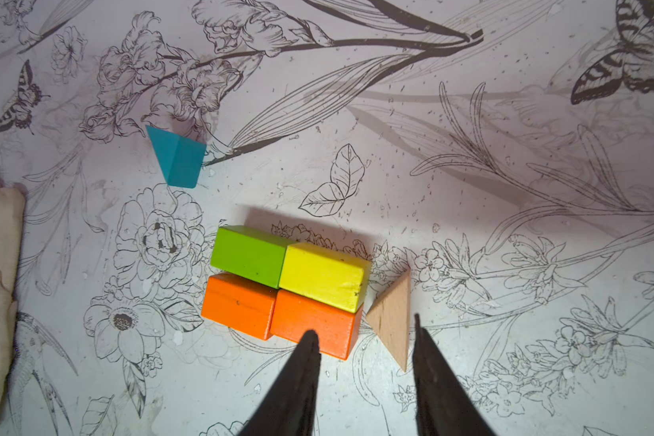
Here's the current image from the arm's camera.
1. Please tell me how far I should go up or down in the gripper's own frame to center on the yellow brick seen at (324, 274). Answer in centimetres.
4.4 down
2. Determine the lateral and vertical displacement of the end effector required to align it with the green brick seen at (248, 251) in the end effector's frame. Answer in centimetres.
8.9 left; 4.0 down
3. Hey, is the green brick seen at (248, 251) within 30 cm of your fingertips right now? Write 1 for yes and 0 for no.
1
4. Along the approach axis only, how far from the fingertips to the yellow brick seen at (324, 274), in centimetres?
8.2
